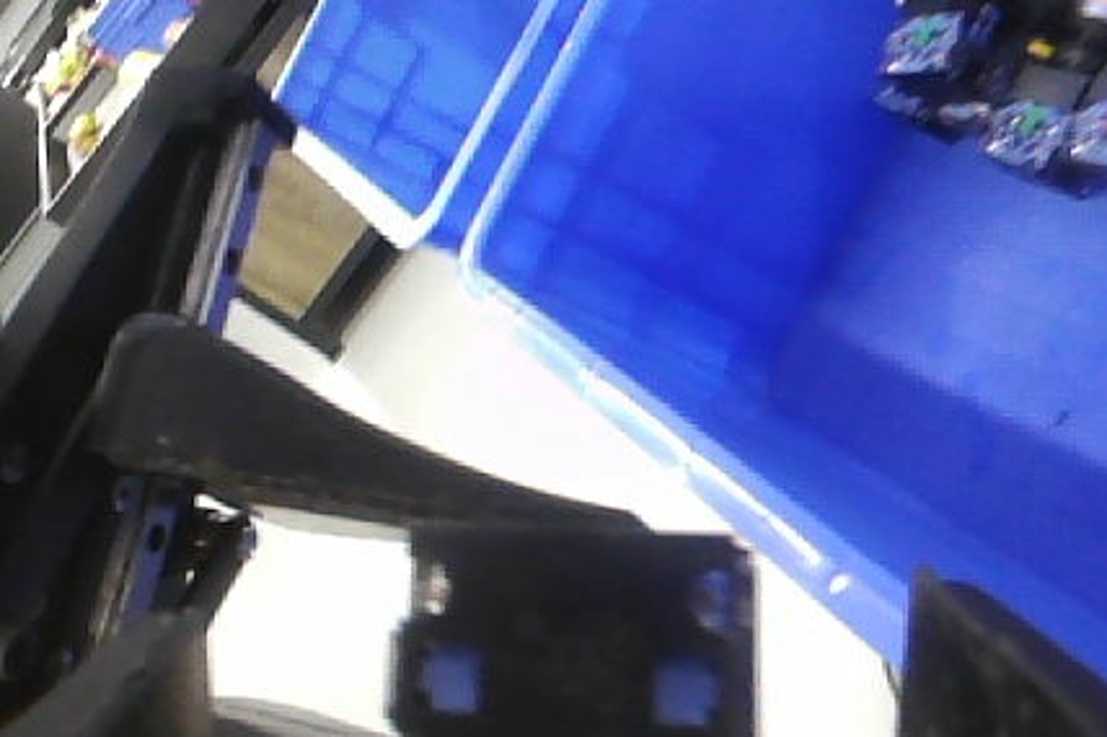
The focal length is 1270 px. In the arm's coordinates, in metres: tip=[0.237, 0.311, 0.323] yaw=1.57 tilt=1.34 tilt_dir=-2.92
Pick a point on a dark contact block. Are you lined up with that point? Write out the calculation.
Dark contact block: pixel (578, 696)
Going straight down, the gripper lands at: (571, 697)
Offset right in the picture: about 0.000 m
Offset up in the picture: about 0.001 m
Picture right, in the arm's axes = (cos(yaw), sin(yaw)) = (cos(1.57), sin(1.57)) = (0.001, 1.000)
Picture up, in the arm's axes = (-sin(yaw), cos(yaw)) = (-1.000, 0.001)
Move = offset right * picture right + offset up * picture up = 0.000 * (0.001, 1.000) + 0.001 * (-1.000, 0.001) = (-0.001, 0.000) m
New position = tip + move = (0.237, 0.311) + (-0.001, 0.000) = (0.236, 0.311) m
Length of the move = sqrt((-0.001)^2 + 0.000^2) = 0.001 m
Lined up (within 0.02 m)? 0.001 < 0.02, so yes
